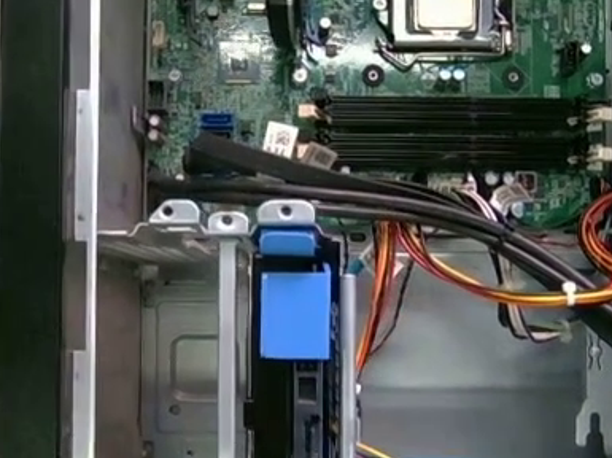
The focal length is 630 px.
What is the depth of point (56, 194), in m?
0.177
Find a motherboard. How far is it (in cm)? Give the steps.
Pixel: (422, 42)
Opposite edges: (148, 57), (606, 68)
Span in pixels = sqrt((606 - 148)^2 + (68 - 57)^2) = 458 px
Real span: about 24.7 cm
Distance = focal length * real span / span in pixels = 630 * 24.7 / 458 = 34.0 cm
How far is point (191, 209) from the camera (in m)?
0.192
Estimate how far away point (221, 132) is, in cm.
33.1
